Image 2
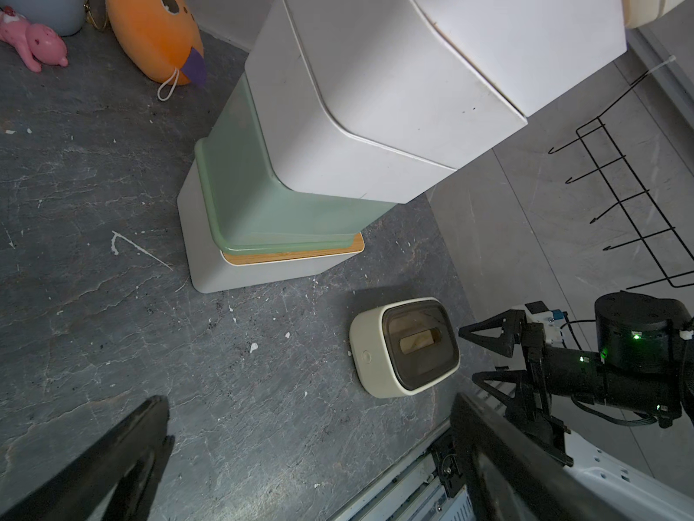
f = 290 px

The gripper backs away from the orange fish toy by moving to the right.
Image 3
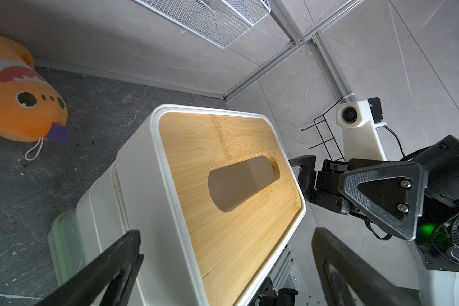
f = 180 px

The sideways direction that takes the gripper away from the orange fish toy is right.
